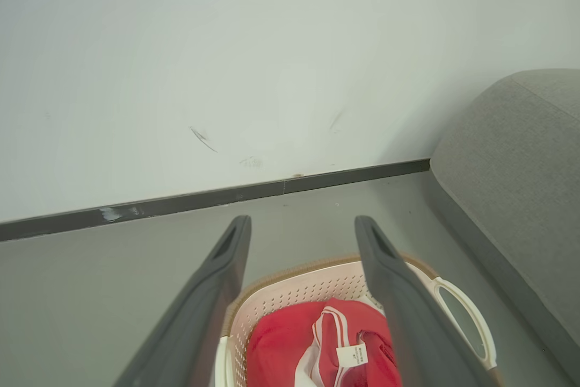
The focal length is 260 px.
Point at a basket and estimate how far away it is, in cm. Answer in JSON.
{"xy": [297, 287], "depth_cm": 34.7}
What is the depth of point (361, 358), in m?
0.273
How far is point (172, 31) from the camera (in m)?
0.324
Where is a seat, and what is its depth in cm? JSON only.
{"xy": [555, 188], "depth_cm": 34.7}
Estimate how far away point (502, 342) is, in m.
0.430
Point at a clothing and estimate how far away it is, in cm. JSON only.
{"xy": [281, 349], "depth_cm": 30.4}
